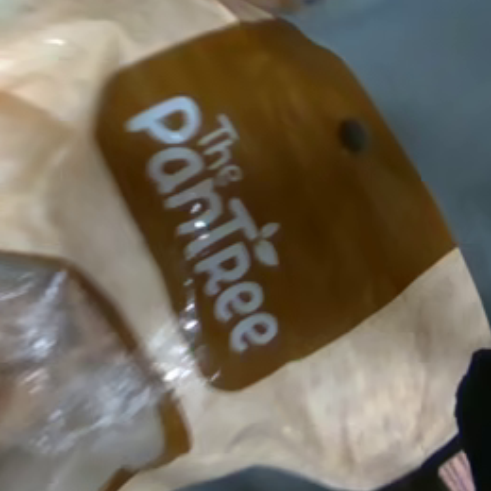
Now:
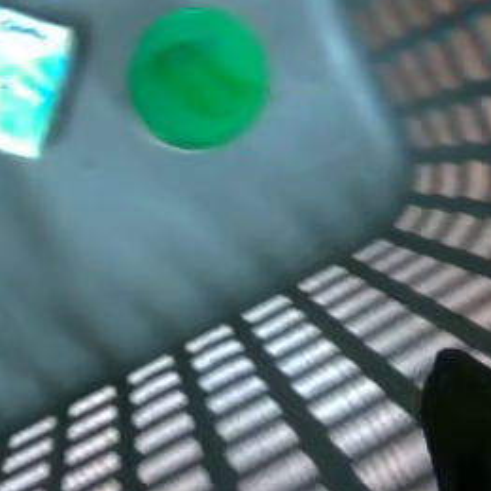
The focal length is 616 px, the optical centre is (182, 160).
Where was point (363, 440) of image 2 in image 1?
out of view
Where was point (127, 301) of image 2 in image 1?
hidden
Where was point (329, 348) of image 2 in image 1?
out of view
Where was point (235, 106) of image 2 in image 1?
out of view
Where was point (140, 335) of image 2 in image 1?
hidden
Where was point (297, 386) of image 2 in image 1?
out of view
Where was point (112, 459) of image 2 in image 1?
out of view
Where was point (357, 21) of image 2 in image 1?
out of view
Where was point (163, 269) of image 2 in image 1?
hidden
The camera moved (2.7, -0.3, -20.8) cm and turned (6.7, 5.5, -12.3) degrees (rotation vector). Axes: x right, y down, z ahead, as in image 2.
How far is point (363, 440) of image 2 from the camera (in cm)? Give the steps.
In image 1: out of view, so can't triangulate
Estimated depth: about 20.8 cm
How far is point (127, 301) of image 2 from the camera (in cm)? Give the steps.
In image 1: hidden, so can't triangulate
Estimated depth: about 36.4 cm
